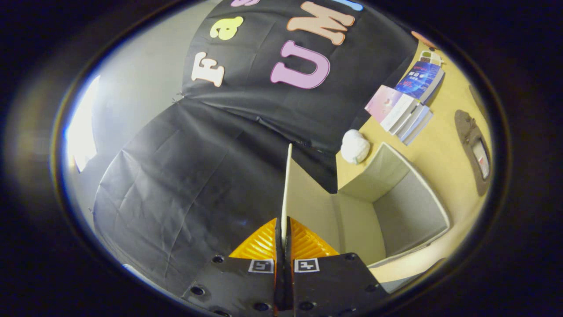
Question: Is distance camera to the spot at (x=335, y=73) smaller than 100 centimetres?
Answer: yes

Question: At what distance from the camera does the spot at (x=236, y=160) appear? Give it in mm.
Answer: 705 millimetres

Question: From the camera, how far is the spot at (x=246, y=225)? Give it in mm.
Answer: 545 millimetres

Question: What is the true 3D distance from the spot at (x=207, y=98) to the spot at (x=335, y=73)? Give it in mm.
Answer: 870 millimetres

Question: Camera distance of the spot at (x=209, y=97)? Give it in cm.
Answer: 83.9 centimetres

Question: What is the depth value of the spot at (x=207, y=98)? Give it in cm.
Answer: 84.3 centimetres

